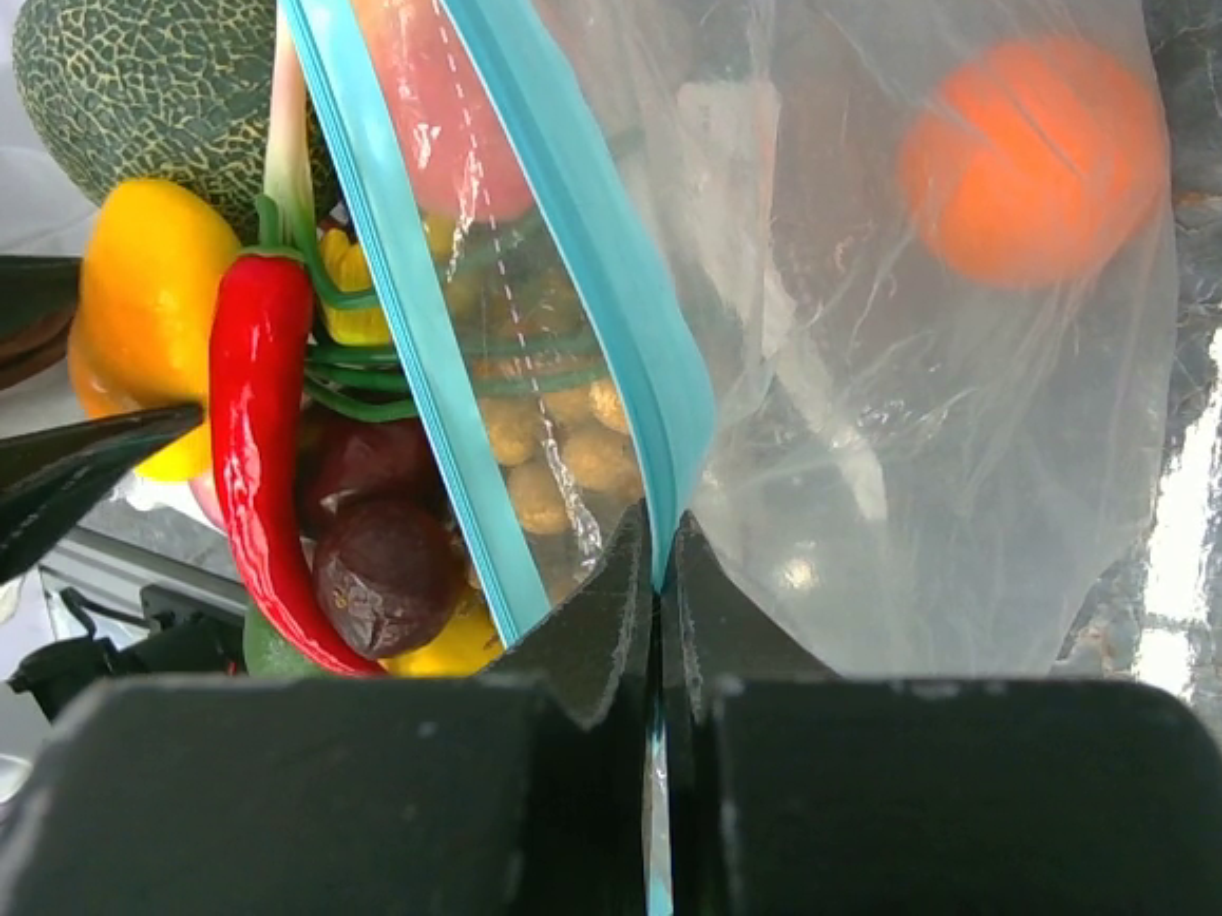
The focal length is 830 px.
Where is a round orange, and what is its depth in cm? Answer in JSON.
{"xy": [1035, 157], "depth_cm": 28.5}
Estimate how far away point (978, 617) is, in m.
0.336
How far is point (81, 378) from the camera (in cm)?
29.8
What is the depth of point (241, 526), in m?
0.274
